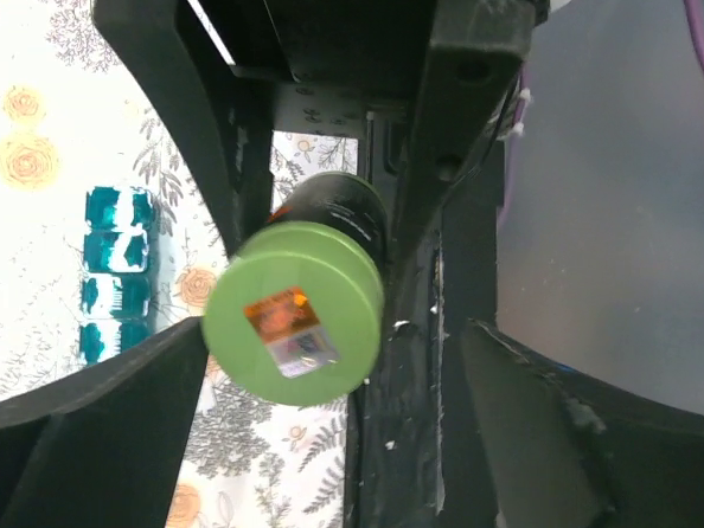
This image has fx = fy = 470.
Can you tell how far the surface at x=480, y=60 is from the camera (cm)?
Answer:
about 10.1 centimeters
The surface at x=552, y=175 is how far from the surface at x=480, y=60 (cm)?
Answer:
about 38.5 centimeters
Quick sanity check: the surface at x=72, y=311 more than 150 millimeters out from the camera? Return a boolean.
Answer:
true
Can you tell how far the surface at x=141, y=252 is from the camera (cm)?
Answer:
about 29.2 centimeters
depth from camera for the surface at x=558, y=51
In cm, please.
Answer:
about 47.7 centimeters
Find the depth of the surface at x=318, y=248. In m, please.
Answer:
about 0.124 meters
